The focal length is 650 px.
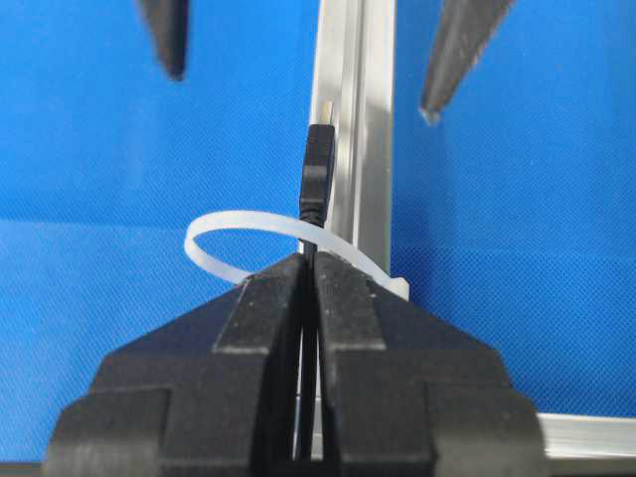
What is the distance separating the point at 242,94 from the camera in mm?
264

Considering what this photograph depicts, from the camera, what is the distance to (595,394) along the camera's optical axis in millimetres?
208

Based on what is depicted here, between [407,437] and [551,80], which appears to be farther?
[551,80]

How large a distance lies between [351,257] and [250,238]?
0.07m

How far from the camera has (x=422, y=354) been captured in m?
0.08

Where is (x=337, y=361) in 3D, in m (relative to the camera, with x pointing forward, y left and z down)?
(0.079, -0.003, 0.014)

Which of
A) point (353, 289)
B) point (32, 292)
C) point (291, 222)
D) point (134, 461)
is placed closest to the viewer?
point (134, 461)

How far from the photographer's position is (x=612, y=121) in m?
0.26

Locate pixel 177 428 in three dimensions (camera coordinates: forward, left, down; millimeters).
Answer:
(66, 14, 19)

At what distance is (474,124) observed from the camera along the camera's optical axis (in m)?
0.26

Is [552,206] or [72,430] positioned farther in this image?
[552,206]

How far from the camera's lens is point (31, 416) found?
0.681 feet

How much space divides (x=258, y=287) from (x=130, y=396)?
4.7 centimetres

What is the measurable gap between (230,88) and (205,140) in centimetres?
2.7

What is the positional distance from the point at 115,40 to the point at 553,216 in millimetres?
194

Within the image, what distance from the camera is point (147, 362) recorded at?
0.08 metres

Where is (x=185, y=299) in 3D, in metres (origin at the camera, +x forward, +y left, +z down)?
(0.225, 0.045, 0.018)

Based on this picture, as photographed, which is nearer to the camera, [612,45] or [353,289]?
[353,289]

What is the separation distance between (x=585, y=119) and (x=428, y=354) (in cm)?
20.8

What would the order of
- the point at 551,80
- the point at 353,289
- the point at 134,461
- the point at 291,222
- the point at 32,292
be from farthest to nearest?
the point at 551,80 > the point at 32,292 > the point at 291,222 > the point at 353,289 > the point at 134,461

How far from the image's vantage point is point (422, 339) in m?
0.09

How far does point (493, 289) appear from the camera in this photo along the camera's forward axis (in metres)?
0.22

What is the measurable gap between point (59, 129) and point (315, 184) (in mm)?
143
